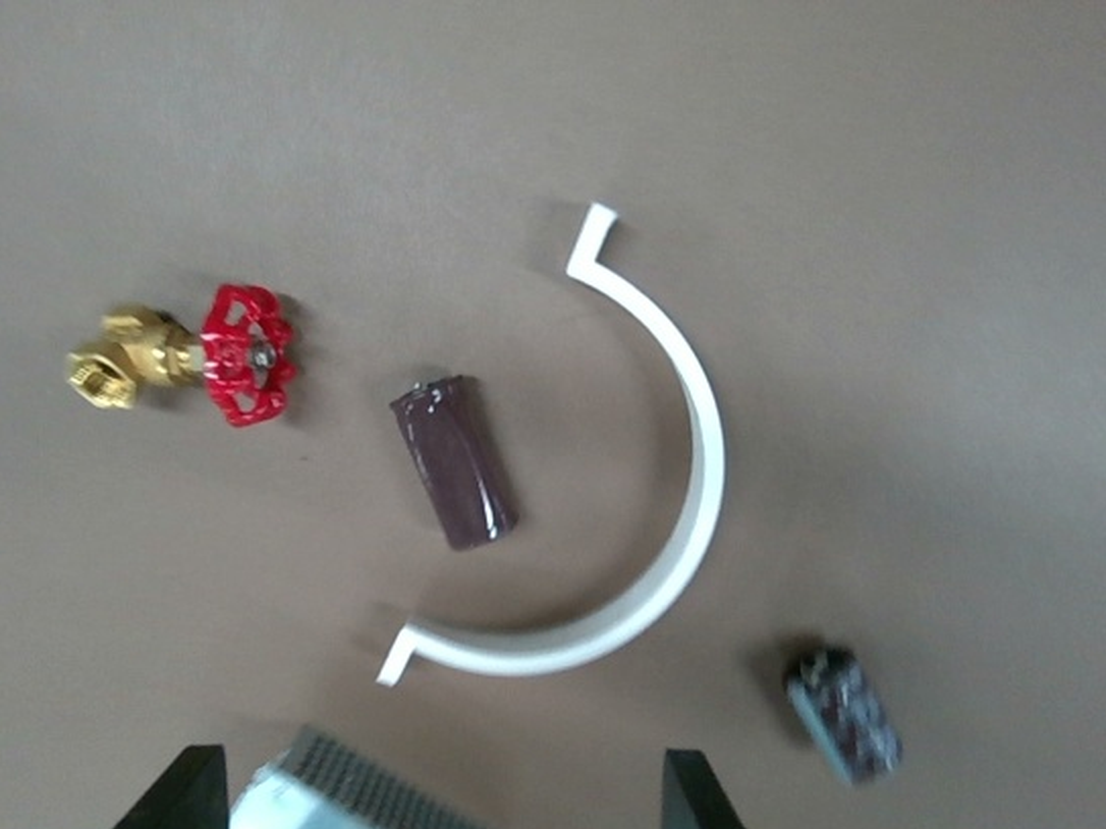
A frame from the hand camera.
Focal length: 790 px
If the dark brown cylindrical electrolytic capacitor at (x=438, y=412) were turned to face away from the smaller dark capacitor at (x=827, y=687), which way would it face in the image, right or left?
[A] right
[B] left
Answer: B
If the red valve wheel at (x=245, y=335) were knocked straight sideways toward the farther of the photo's left and right edges, which edge would it head for, left or right?
[A] left
[B] right
Answer: B
Measuring x from the photo's centre, increasing to the right, is the red valve wheel at (x=245, y=335)'s horizontal error negative or positive?
[A] negative
[B] positive
Answer: A
Which side of the smaller dark capacitor at (x=827, y=687) is the white curved strip at (x=565, y=646) not on, right or left?
[A] left
[B] right
Answer: B
